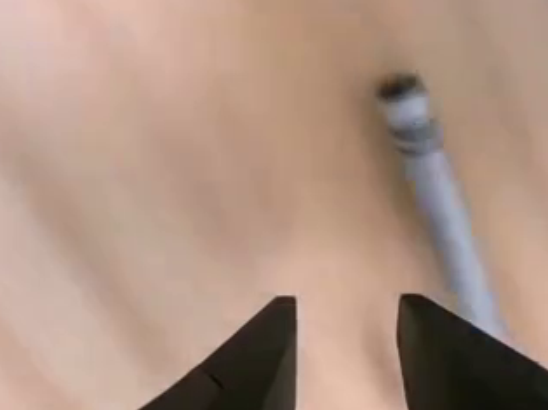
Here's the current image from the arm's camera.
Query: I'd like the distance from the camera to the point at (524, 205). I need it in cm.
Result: 12.5
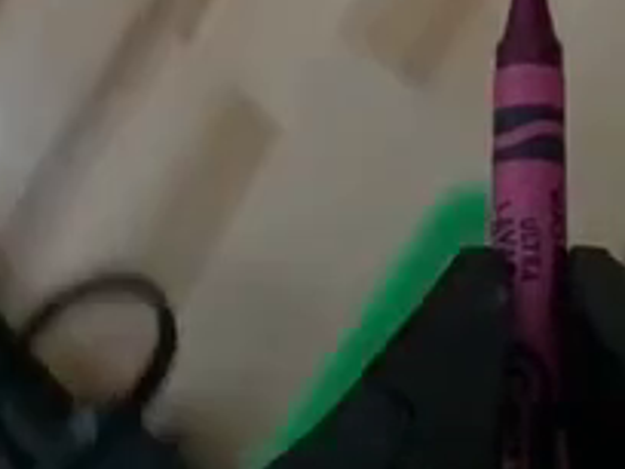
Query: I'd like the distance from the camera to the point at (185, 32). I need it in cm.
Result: 28.1
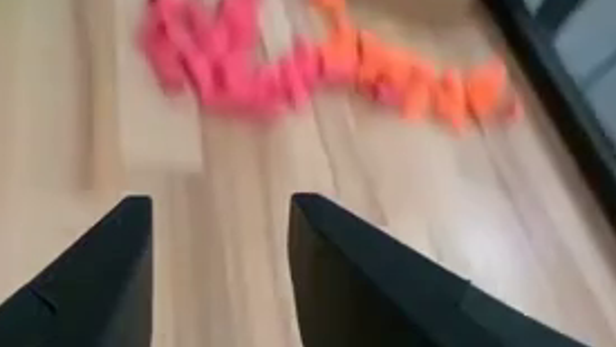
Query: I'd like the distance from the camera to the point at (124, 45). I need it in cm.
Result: 38.1
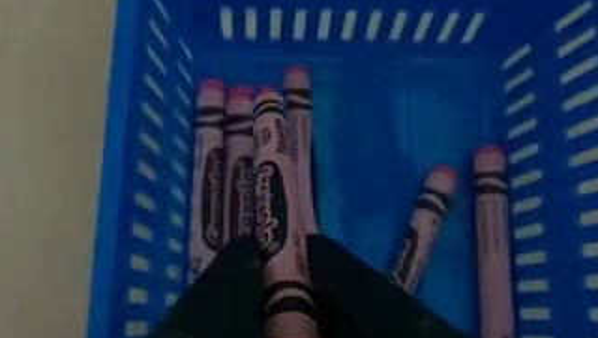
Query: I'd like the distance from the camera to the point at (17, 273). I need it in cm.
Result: 16.9
